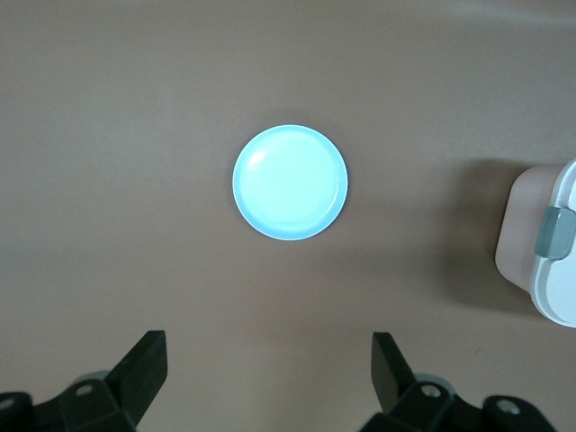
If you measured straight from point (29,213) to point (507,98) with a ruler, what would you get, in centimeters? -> 82.5
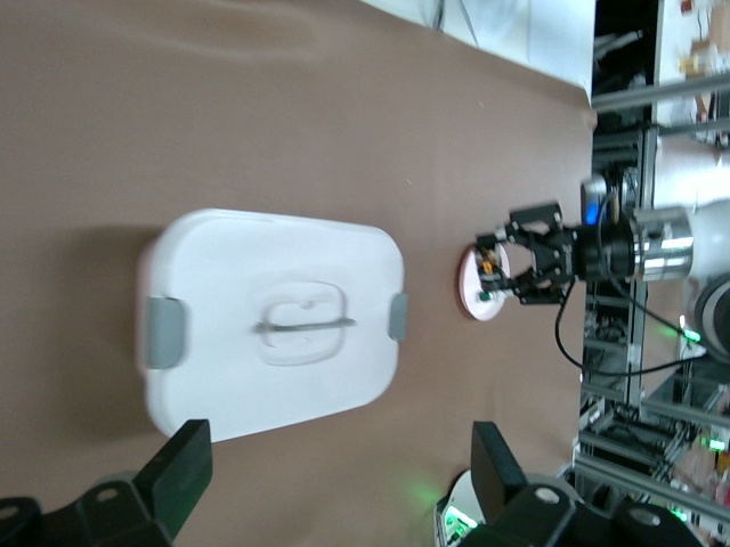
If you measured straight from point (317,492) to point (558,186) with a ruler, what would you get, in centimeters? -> 100.5
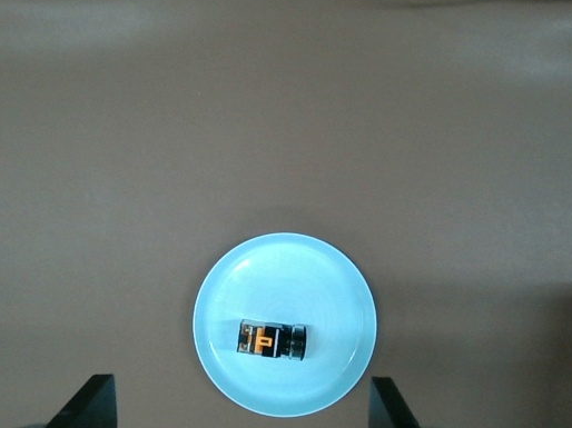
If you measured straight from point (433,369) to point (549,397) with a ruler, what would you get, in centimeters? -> 12.4
